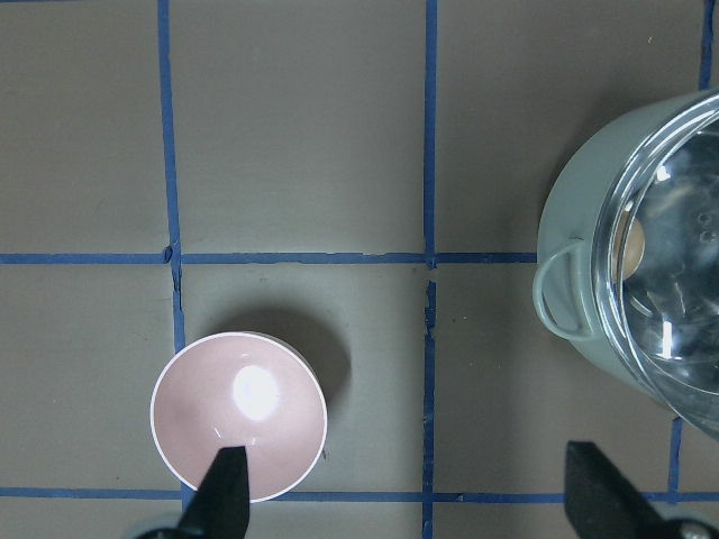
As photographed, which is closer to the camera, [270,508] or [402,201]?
[402,201]

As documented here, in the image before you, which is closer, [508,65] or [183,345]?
[508,65]

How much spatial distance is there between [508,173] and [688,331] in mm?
205

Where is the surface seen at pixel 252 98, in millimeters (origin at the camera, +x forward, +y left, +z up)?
(473, 100, 158)

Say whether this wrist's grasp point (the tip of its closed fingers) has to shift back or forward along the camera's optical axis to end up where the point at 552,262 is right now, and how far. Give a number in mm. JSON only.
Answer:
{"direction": "forward", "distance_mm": 204}

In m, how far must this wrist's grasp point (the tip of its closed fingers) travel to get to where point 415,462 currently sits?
0.38

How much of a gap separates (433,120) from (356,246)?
0.439ft

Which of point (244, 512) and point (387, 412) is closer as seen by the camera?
point (244, 512)

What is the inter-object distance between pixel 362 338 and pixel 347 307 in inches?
1.32

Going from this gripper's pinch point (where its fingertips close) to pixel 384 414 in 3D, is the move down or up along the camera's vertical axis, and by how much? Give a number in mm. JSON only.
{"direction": "down", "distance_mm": 82}

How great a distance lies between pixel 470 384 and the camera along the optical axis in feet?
1.64

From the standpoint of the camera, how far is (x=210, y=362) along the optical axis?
0.48 m

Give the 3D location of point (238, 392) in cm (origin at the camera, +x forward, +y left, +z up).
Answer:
(49.8, 11.8, -11.6)

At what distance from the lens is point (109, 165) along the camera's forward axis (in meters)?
0.48

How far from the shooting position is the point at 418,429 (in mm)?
506

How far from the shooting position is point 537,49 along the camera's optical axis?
1.518 ft

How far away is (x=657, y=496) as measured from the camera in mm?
509

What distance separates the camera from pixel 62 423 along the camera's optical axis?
0.51 m

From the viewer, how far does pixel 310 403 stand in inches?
18.49

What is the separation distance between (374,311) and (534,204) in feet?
0.58

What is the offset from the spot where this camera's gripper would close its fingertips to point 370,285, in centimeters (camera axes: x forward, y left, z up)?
(33.1, 0.5, 4.4)

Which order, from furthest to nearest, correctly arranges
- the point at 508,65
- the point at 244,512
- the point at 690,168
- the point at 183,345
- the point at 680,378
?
1. the point at 183,345
2. the point at 508,65
3. the point at 690,168
4. the point at 680,378
5. the point at 244,512

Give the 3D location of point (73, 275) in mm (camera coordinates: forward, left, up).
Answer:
(496, 275, -4)

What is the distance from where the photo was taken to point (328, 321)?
49.6 cm

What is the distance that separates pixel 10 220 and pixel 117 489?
28.2 cm

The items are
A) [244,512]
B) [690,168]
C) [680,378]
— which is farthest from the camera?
[690,168]

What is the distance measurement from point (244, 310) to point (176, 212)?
0.363ft
